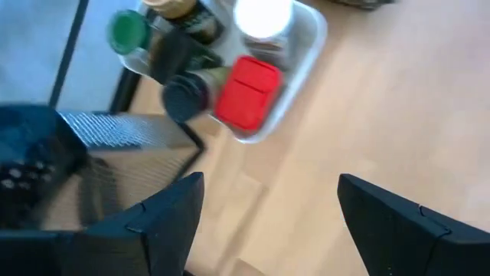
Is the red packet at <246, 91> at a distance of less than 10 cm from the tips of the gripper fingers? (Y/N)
N

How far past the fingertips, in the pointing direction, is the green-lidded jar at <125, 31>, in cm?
16.5

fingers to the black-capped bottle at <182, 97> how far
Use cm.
15.1

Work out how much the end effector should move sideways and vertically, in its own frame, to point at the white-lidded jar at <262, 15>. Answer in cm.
right: 0.2; up: 8.2

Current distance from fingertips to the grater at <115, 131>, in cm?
16.0

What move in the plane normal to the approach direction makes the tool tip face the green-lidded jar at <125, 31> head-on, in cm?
left: 12.9; up: 7.4

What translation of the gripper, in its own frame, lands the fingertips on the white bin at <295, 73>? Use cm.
right: 3.5; up: 3.5; forward: 14.9

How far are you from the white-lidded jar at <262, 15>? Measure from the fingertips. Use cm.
15.1

